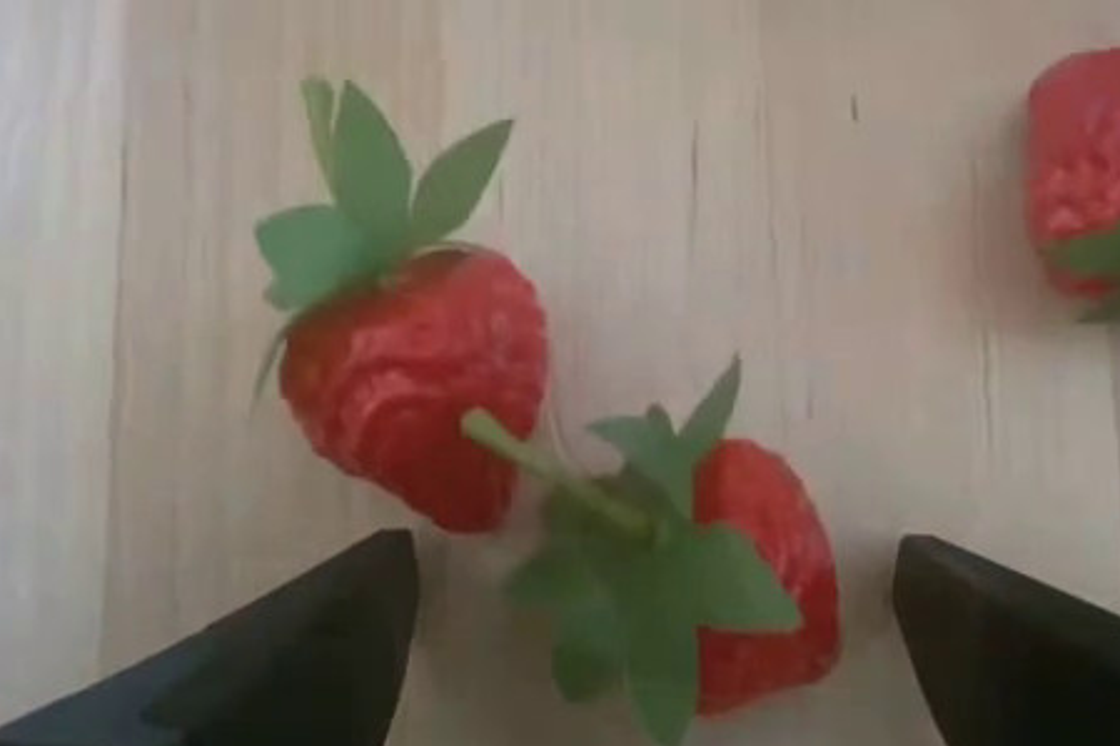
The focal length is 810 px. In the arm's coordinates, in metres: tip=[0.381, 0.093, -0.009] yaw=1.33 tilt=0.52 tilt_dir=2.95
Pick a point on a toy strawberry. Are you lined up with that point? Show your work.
Toy strawberry: at (677, 572)
Where the gripper would land: (666, 585)
Offset right in the picture ≈ 0.000 m
Offset up in the picture ≈ 0.001 m
Picture right, in the arm's axes = (cos(yaw), sin(yaw)) = (cos(1.33), sin(1.33)) = (0.238, 0.971)
Picture up, in the arm's axes = (-sin(yaw), cos(yaw)) = (-0.971, 0.238)
Move = offset right × picture right + offset up × picture up = 0.000 × (0.238, 0.971) + 0.001 × (-0.971, 0.238) = (-0.001, 0.000) m
Goal = tip + move = (0.381, 0.093) + (-0.001, 0.000) = (0.380, 0.093) m
Length of the move = √((-0.001)² + 0.000²) = 0.001 m
Lined up (within 0.02 m)? 0.001 < 0.02, so yes
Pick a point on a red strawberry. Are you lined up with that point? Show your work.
Red strawberry: at (749, 485)
Where the gripper would land: (666, 585)
Offset right in the picture ≈ 0.008 m
Offset up in the picture ≈ 0.010 m
Picture right, in the arm's axes = (cos(yaw), sin(yaw)) = (cos(1.33), sin(1.33)) = (0.238, 0.971)
Picture up, in the arm's axes = (-sin(yaw), cos(yaw)) = (-0.971, 0.238)
Move = offset right × picture right + offset up × picture up = 0.008 × (0.238, 0.971) + 0.010 × (-0.971, 0.238) = (-0.008, 0.010) m
Goal = tip + move = (0.381, 0.093) + (-0.008, 0.010) = (0.373, 0.103) m
Length of the move = √((-0.008)² + 0.010²) = 0.013 m
Lined up (within 0.02 m)? 0.013 < 0.02, so yes
